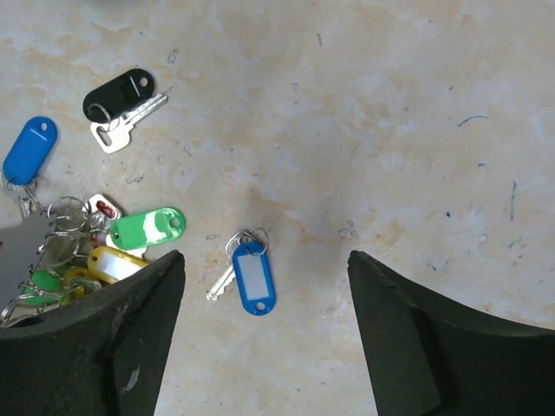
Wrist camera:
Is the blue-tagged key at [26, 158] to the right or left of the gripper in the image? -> Left
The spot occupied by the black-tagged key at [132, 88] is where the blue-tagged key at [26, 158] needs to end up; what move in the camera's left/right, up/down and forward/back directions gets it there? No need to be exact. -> Right 72 millimetres / up 42 millimetres / back 7 millimetres
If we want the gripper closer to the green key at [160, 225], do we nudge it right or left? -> Left
